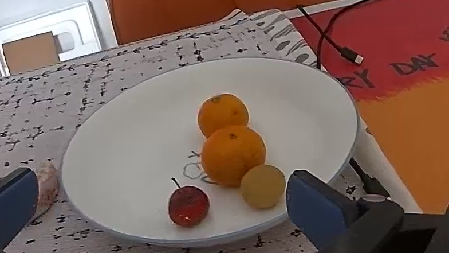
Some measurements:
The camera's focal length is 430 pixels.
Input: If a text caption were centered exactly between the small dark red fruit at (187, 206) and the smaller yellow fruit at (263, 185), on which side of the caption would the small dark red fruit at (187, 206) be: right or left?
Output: left
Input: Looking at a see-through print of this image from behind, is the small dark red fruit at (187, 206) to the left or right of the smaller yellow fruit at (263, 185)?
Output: right
